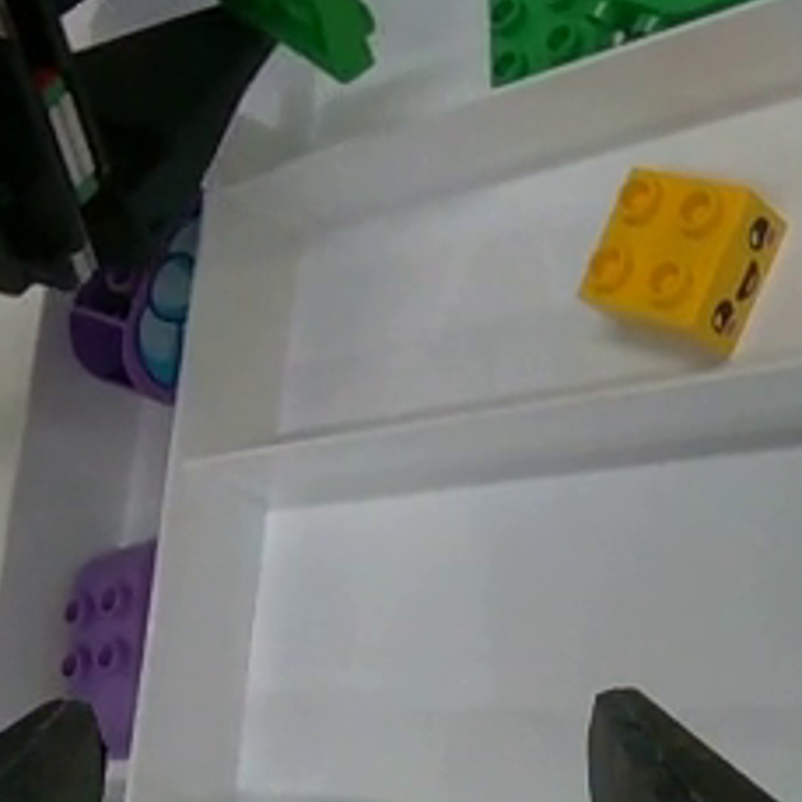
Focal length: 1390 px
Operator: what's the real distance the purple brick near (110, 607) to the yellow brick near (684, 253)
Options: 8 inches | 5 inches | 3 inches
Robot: 8 inches
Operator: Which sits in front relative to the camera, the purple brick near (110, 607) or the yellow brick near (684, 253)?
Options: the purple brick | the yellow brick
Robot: the yellow brick
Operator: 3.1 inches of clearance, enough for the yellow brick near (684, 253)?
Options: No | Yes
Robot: Yes
